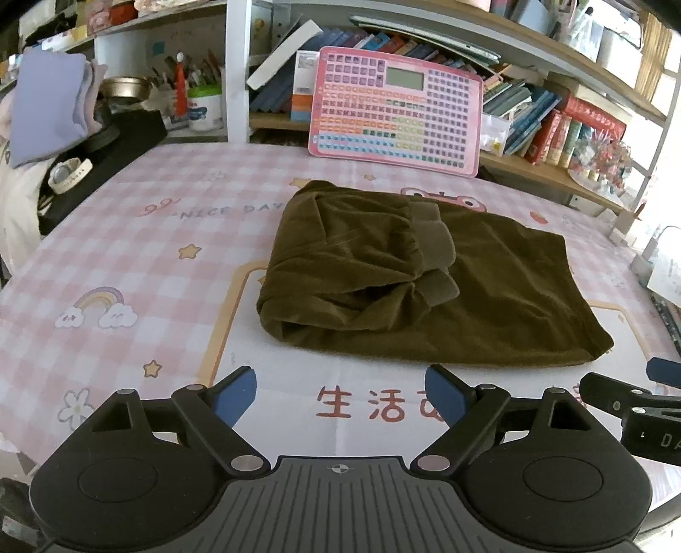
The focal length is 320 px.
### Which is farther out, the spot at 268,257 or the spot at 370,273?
The spot at 268,257.

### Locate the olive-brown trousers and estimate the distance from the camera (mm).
430,281, 256 millimeters

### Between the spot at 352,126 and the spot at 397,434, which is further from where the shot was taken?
The spot at 352,126.

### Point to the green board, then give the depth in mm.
I can't spot any green board.

